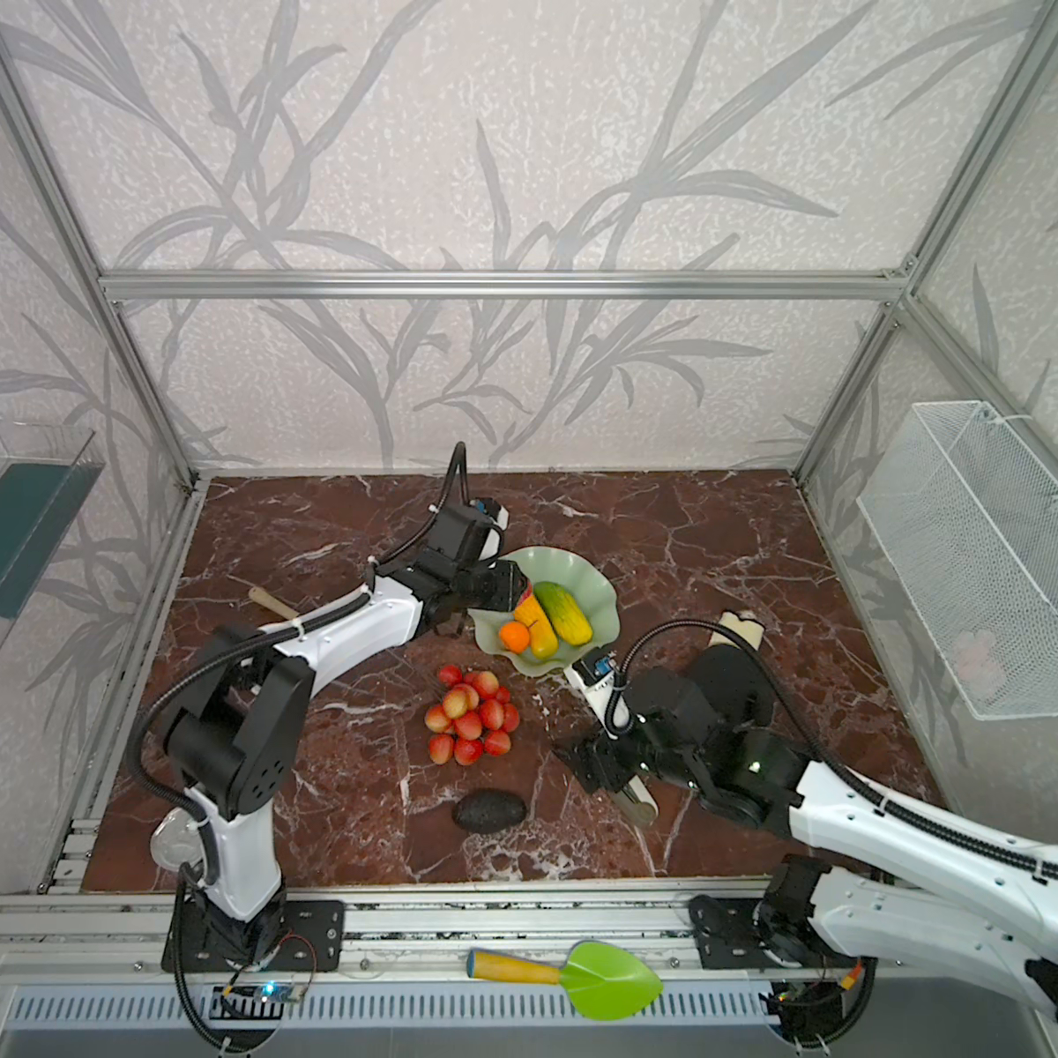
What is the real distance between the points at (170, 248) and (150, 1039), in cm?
99.2
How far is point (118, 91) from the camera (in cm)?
78.2
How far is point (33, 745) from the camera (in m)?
0.854
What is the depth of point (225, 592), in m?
1.068
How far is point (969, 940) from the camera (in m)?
0.518
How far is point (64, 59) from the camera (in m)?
0.753
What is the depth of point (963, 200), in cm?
85.7
